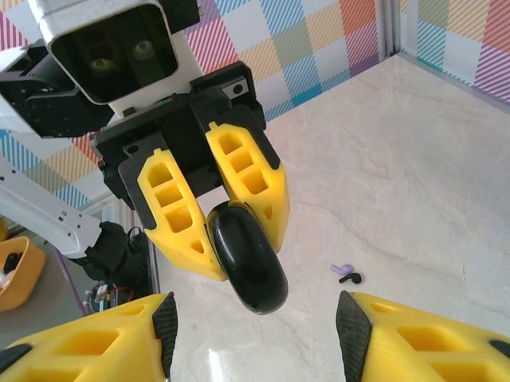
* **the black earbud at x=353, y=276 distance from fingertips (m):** 0.41
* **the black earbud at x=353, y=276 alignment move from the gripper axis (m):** right 0.15, then down 0.24
